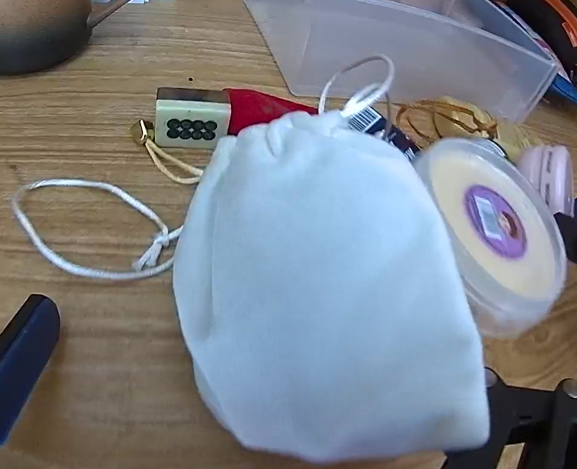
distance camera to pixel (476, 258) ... 3.7 in.
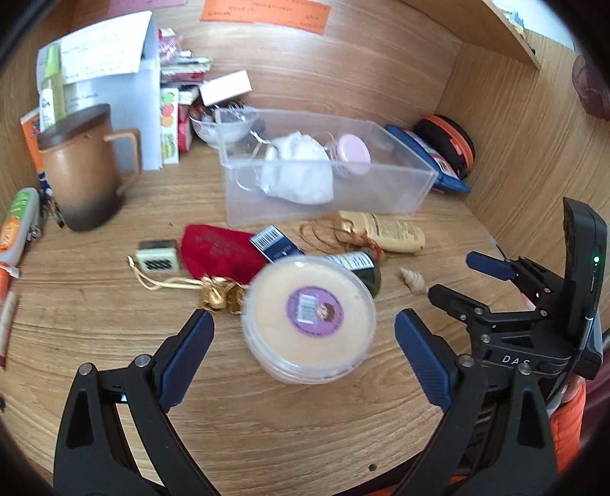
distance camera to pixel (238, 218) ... 8.4 in.
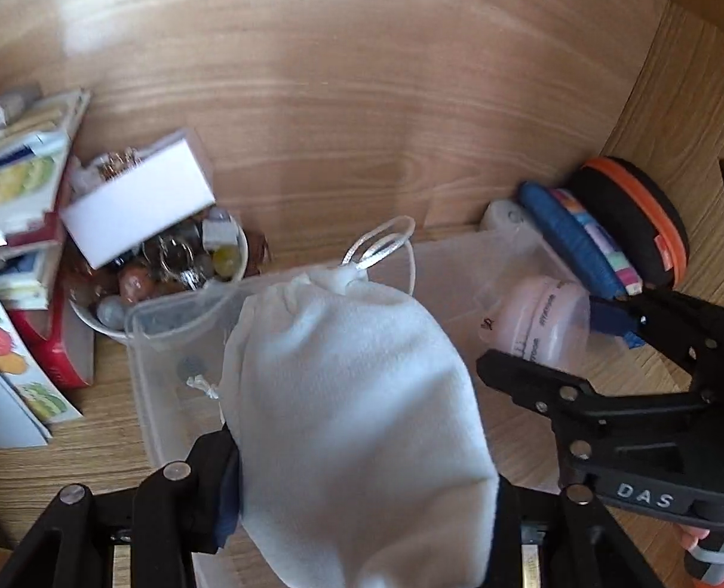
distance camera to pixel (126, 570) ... 4.5 in.
